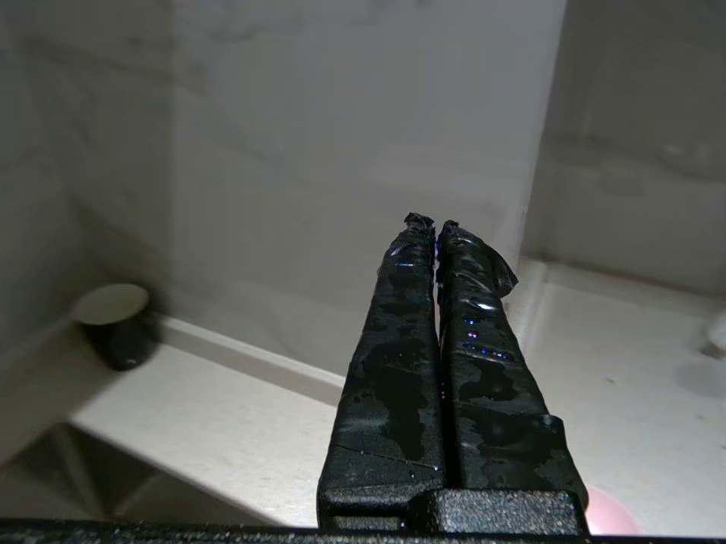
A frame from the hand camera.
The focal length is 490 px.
(1) Report the depth value at pixel (510, 165).
A. 16 inches
B. 11 inches
C. 8 inches
D. 24 inches
Solution: A. 16 inches
(2) distance camera pixel (678, 520)
A. 11 inches
B. 6 inches
C. 3 inches
D. 21 inches
Solution: D. 21 inches
(3) What's the depth of pixel (258, 160) in this frame?
A. 21 inches
B. 35 inches
Solution: A. 21 inches
(4) Are the camera and pixel (225, 350) separated by more than 10 inches?
A. No
B. Yes
Solution: B. Yes
(5) Tell me: pixel (577, 265) or pixel (97, 374), which is nearer the camera?
A. pixel (97, 374)
B. pixel (577, 265)
Solution: A. pixel (97, 374)
(6) Say the depth of pixel (251, 332).
A. 68 inches
B. 43 inches
C. 17 inches
D. 27 inches
Solution: D. 27 inches
(7) Kindly provide the distance between pixel (510, 165) and pixel (251, 332).
A. 4 inches
B. 17 inches
C. 8 inches
Solution: B. 17 inches
(8) If you stretched a string from pixel (678, 520) straight to pixel (258, 160), how long would it be?
A. 5 inches
B. 51 inches
C. 11 inches
D. 24 inches
Solution: D. 24 inches
